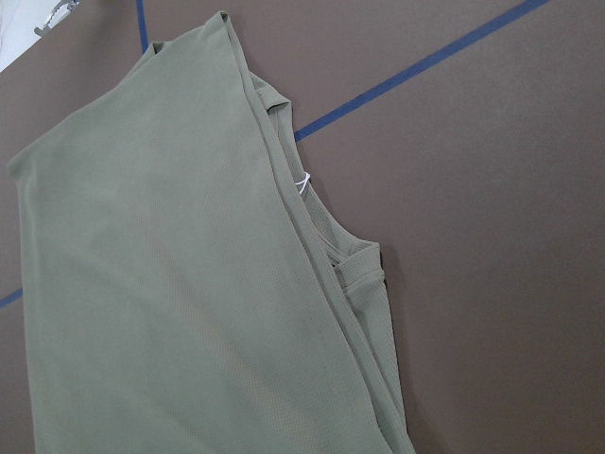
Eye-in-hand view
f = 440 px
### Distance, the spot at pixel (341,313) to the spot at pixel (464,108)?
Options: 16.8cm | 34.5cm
16.8cm

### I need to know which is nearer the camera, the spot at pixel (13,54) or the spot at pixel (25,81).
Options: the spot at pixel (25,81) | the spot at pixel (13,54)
the spot at pixel (25,81)

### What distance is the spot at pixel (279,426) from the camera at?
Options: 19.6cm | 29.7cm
29.7cm

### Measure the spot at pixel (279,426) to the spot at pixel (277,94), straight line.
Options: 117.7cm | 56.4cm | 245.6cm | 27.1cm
27.1cm

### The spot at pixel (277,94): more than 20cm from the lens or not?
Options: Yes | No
Yes

